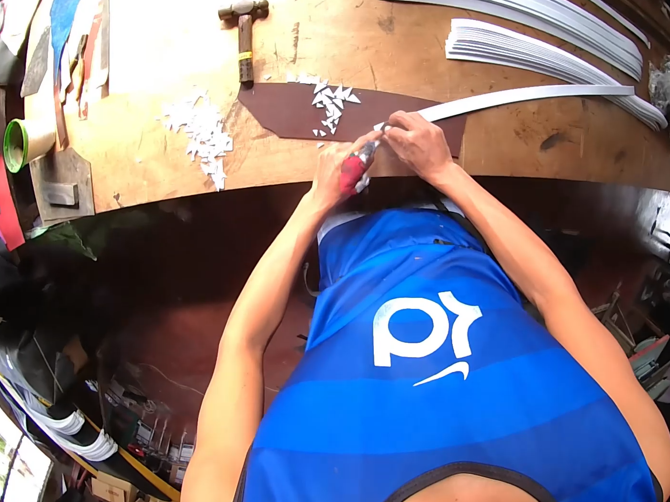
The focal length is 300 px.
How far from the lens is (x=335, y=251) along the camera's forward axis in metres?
0.502

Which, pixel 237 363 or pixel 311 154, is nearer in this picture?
pixel 237 363

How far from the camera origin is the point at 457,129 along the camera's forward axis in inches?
18.68

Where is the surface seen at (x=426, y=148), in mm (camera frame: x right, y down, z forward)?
(134, -152, 401)

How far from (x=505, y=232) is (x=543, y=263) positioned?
0.067m

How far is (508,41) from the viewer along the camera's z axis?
1.249ft

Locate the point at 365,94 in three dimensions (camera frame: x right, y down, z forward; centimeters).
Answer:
(4.8, -26.9, 45.4)

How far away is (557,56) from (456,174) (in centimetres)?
40.2

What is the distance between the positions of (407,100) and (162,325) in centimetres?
194.5

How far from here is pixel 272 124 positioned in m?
0.476

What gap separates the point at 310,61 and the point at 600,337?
56.3 centimetres

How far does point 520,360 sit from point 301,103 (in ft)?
1.572

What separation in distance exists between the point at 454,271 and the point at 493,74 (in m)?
0.404

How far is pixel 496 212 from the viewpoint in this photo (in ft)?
1.142

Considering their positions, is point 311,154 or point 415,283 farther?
point 311,154

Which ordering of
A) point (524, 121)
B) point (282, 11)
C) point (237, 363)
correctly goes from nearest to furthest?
point (237, 363) → point (282, 11) → point (524, 121)

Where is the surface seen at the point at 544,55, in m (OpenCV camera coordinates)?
(0.413, -0.399, 0.382)

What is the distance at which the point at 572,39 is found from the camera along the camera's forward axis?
351mm

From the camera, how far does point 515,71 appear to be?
1.352 feet

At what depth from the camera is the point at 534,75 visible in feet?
1.356

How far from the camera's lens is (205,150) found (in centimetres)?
48.9

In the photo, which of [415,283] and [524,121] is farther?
[524,121]

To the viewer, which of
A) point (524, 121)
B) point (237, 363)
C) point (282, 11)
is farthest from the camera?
point (524, 121)
